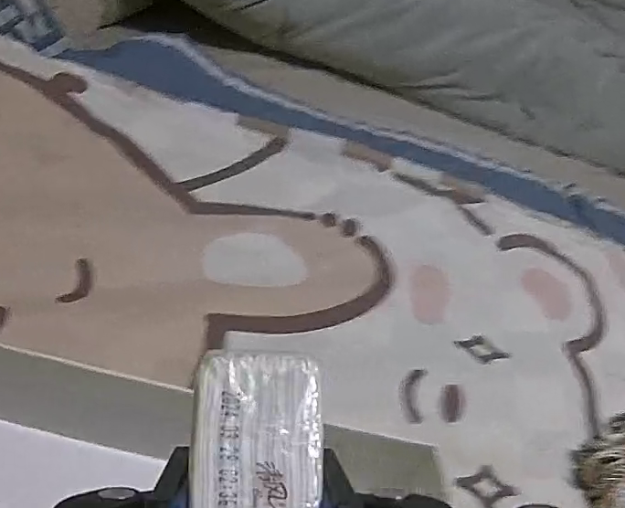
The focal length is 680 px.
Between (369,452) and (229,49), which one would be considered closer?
(369,452)

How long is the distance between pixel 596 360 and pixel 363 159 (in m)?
0.226

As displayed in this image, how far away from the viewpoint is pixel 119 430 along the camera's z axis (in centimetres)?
28.9

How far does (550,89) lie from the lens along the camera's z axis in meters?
0.697

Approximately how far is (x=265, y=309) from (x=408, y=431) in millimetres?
109

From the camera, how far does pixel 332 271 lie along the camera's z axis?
0.433 m

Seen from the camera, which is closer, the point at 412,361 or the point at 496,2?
the point at 412,361

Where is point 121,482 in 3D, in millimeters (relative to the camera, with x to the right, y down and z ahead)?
(-85, 102, 285)

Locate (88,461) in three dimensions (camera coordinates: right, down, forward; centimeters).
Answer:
(-10.0, 9.3, 28.6)

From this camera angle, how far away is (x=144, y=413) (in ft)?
0.929

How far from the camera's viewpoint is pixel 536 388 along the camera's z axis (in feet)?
1.368

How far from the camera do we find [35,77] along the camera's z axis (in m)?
0.434

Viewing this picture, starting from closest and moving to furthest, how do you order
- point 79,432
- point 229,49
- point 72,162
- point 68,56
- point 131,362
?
point 79,432, point 131,362, point 72,162, point 68,56, point 229,49

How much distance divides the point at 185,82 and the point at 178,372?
0.815ft

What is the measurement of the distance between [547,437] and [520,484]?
4.5 centimetres

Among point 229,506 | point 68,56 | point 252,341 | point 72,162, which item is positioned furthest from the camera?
point 68,56

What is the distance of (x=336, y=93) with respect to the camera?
0.644 meters

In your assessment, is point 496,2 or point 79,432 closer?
point 79,432

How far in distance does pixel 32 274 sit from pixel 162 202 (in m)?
0.105

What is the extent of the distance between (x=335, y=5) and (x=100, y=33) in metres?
0.222

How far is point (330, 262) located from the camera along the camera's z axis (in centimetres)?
43.8

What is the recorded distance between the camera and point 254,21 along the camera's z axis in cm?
62.2

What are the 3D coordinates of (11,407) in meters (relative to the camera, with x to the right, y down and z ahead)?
(-0.135, 0.068, 0.281)
